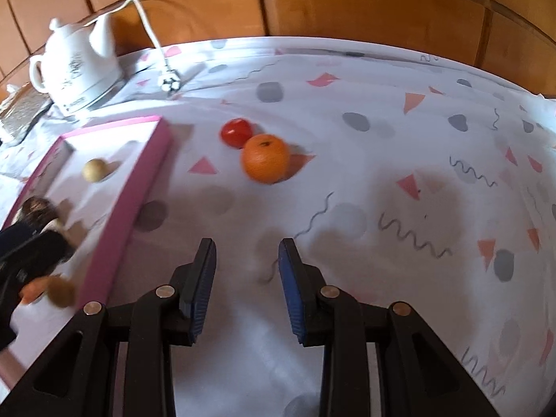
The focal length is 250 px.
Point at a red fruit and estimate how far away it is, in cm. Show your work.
Location: (237, 132)
Endpoints: (226, 144), (246, 120)
Size in the image = √((246 - 226)² + (144 - 120)²) = 31 px
Physical size ≈ 2.9 cm
Depth = focal length × physical size / size in the image = 250 × 2.9 / 31 = 23.4 cm
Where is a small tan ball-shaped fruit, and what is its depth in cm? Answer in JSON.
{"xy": [95, 170], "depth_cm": 21.8}
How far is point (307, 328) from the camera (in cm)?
6.8
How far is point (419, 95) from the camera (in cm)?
21.0
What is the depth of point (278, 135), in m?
0.237
